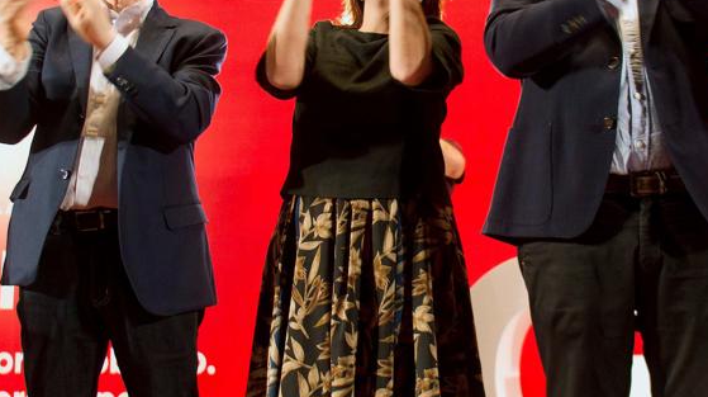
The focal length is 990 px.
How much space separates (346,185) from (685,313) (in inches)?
26.6

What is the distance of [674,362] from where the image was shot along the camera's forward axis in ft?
5.71

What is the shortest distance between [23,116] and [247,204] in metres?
2.62

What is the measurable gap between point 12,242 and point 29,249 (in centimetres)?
8

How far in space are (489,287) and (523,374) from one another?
452 millimetres

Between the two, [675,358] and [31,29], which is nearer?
[675,358]

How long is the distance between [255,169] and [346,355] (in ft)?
9.53

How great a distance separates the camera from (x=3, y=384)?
4830 millimetres

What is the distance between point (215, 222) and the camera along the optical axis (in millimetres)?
4700

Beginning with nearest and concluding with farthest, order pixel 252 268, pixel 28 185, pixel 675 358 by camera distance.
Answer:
pixel 675 358 < pixel 28 185 < pixel 252 268

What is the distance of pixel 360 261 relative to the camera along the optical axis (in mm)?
1892

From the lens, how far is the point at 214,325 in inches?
182

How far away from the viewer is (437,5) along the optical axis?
211cm

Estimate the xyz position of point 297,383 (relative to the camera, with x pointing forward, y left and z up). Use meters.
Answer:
(1.86, 0.11, -0.35)

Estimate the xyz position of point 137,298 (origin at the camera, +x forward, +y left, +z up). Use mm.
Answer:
(1976, 426, -199)

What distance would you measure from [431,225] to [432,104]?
0.25 meters

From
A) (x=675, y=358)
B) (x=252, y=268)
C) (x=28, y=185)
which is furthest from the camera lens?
(x=252, y=268)

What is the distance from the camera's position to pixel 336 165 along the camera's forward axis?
6.40ft

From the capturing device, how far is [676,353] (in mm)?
1737

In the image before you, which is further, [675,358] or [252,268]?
[252,268]

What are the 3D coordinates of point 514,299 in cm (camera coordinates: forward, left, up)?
(414, -68, -43)

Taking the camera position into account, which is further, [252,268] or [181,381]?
[252,268]

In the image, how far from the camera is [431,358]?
5.98 feet
